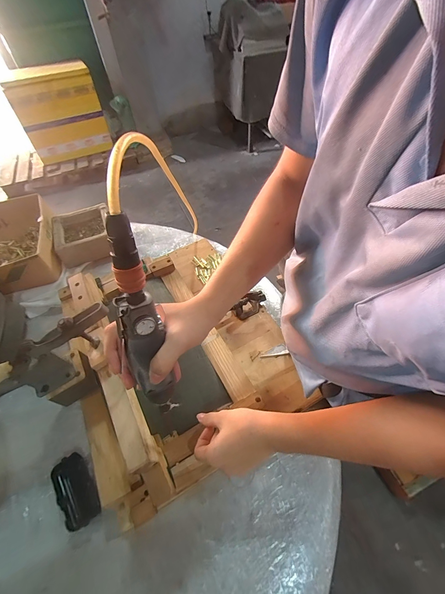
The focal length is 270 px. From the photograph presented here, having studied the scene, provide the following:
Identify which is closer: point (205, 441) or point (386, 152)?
point (386, 152)

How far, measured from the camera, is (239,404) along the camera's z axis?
46.0 cm

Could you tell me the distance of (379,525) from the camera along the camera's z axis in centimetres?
105.5

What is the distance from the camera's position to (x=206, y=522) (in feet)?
1.43

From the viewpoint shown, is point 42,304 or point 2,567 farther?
point 42,304

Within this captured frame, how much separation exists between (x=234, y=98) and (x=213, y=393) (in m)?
2.63

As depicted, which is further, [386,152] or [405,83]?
[386,152]

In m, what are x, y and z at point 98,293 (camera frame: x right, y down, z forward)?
(-0.297, -0.009, 0.653)

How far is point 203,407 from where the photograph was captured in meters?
0.49

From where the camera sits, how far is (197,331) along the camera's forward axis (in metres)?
0.33

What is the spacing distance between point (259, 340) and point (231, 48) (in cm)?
260.5

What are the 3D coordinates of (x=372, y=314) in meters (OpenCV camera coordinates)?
(0.124, 0.014, 0.225)

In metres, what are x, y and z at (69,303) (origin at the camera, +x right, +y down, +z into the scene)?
(-0.372, 0.017, 0.664)

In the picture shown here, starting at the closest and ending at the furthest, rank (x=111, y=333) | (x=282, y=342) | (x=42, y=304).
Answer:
1. (x=111, y=333)
2. (x=282, y=342)
3. (x=42, y=304)

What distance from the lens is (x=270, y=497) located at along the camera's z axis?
1.476ft

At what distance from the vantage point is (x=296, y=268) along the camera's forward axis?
42.1cm

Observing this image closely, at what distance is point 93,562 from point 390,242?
0.59 m

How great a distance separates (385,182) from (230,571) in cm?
53.1

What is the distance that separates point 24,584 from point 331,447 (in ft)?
1.63

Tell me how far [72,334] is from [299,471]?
0.44m

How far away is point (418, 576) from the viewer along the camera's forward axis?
94.0 cm

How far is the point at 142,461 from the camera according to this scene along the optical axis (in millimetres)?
386

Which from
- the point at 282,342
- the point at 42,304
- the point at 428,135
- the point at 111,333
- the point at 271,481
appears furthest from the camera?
the point at 42,304
